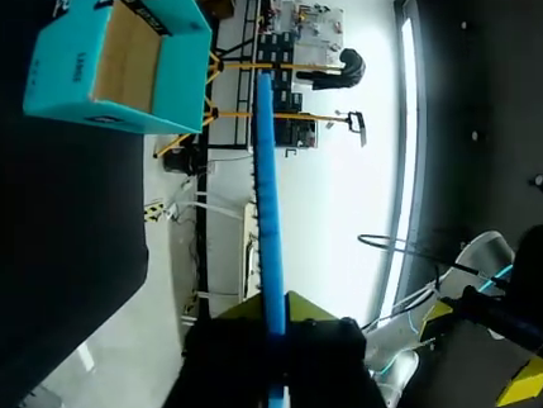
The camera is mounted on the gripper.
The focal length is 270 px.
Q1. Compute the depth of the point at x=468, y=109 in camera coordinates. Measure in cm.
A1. 257.6 centimeters

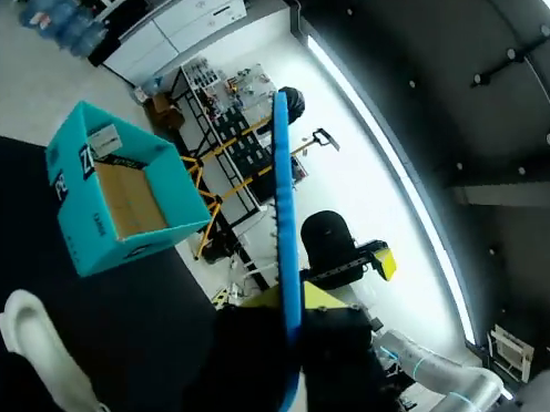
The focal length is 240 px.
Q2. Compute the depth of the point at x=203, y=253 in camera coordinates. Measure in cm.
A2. 237.1 centimeters

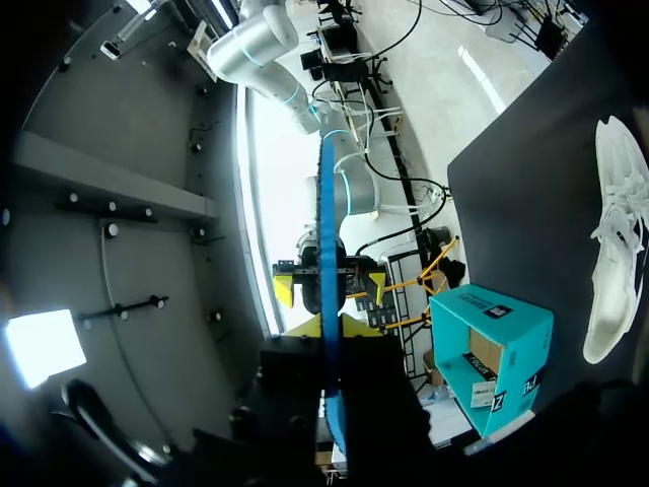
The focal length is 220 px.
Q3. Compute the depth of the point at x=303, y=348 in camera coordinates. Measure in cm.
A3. 7.2 centimeters

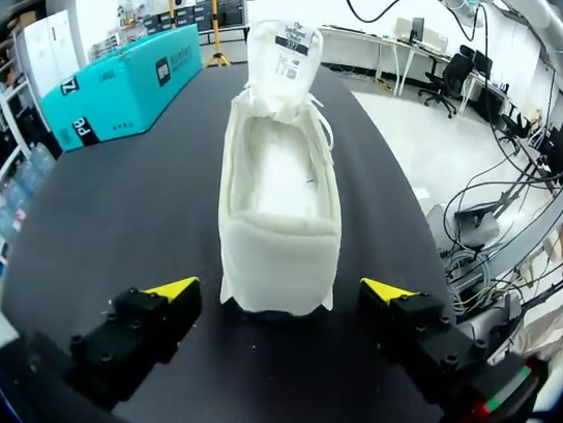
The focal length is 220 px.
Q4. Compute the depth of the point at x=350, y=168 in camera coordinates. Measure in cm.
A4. 26.9 centimeters

